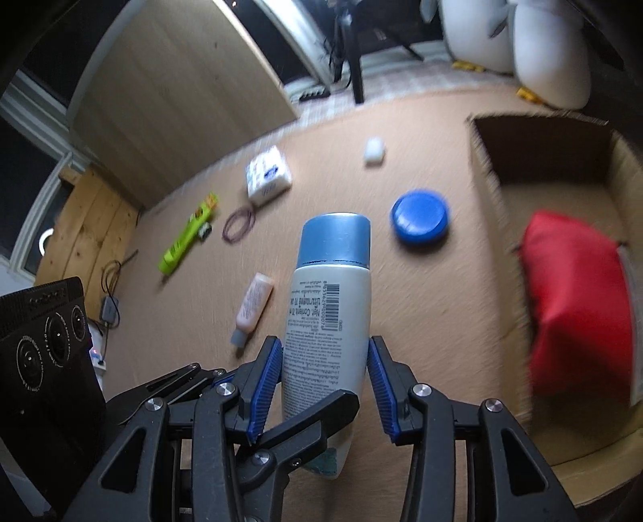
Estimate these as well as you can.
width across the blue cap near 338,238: 3.7cm
